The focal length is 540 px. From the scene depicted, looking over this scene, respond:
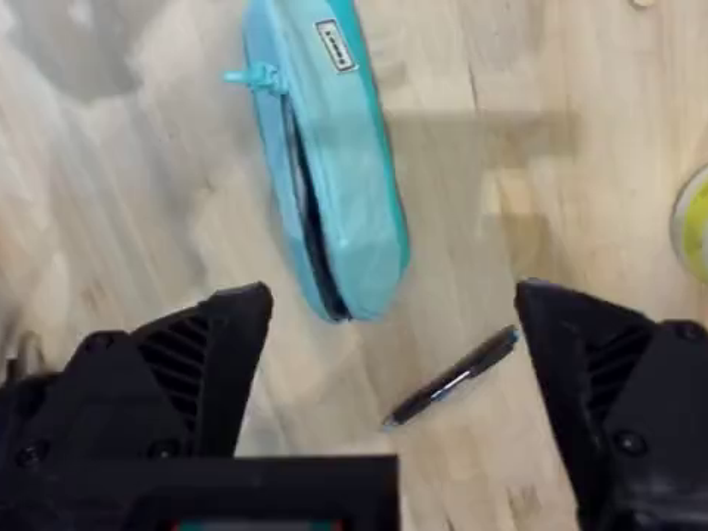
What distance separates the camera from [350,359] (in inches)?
18.01

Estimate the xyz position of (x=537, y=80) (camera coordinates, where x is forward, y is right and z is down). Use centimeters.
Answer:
(38.1, 13.3, -13.4)

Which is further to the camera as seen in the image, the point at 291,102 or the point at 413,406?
the point at 413,406

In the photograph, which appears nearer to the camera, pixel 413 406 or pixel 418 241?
pixel 418 241

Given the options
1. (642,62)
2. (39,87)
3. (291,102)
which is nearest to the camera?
(291,102)

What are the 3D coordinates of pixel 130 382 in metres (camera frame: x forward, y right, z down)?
(0.132, -0.053, 0.028)

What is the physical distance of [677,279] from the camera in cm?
42.0

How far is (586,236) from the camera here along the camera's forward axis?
1.356ft

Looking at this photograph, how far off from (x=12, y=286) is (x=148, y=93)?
7.75 inches

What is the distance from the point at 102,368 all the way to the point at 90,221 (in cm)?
33.4

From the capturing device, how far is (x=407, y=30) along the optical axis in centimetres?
37.6

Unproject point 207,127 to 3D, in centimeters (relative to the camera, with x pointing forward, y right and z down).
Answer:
(40.5, -10.8, -10.2)

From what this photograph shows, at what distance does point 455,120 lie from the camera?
393mm

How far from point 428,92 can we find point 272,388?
0.904 feet

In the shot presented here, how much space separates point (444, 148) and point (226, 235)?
18.2 cm

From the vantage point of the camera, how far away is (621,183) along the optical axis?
39.9 cm

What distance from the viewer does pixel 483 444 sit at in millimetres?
475

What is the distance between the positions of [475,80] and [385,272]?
0.154 metres

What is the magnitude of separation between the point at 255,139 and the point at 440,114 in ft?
0.452

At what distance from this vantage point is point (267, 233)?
42.8 centimetres

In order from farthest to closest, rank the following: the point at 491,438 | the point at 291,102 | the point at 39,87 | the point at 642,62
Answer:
the point at 491,438 > the point at 39,87 > the point at 642,62 > the point at 291,102

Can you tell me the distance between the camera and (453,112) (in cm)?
39.1

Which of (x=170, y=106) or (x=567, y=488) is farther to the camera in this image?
(x=567, y=488)
